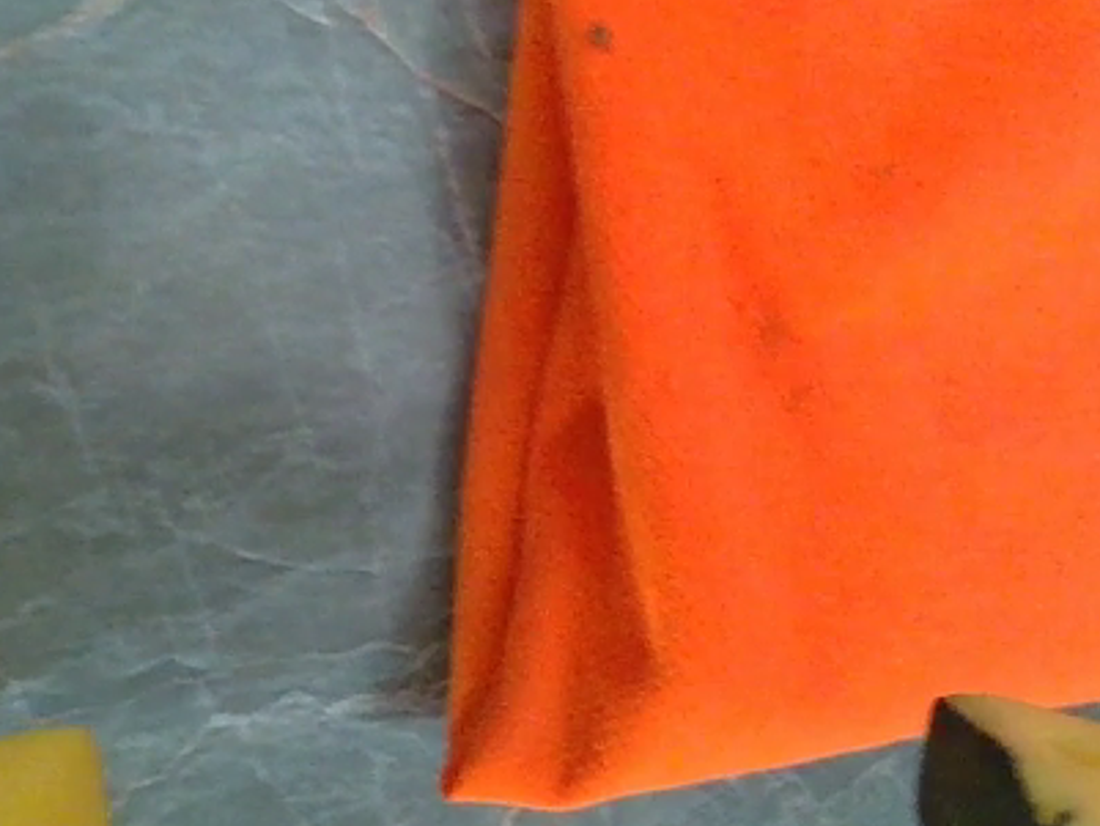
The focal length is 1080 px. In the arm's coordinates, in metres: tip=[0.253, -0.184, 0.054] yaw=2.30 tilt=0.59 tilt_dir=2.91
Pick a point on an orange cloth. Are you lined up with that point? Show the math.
Orange cloth: at (936, 267)
Where the gripper would land: (338, 600)
Error right in the picture: about 0.084 m
Error up in the picture: about 0.038 m
Picture right, in the arm's axes = (cos(yaw), sin(yaw)) = (cos(2.30), sin(2.30)) = (-0.666, 0.746)
Picture up, in the arm's axes = (-sin(yaw), cos(yaw)) = (-0.746, -0.666)
Move = error right * picture right + error up * picture up = 0.084 * (-0.666, 0.746) + 0.038 * (-0.746, -0.666) = (-0.084, 0.037) m
Target = tip + move = (0.253, -0.184) + (-0.084, 0.037) = (0.169, -0.147) m
Distance to move = sqrt((-0.084)^2 + 0.037^2) = 0.092 m
Lined up (within 0.02 m)? 0.092 >= 0.02, so no
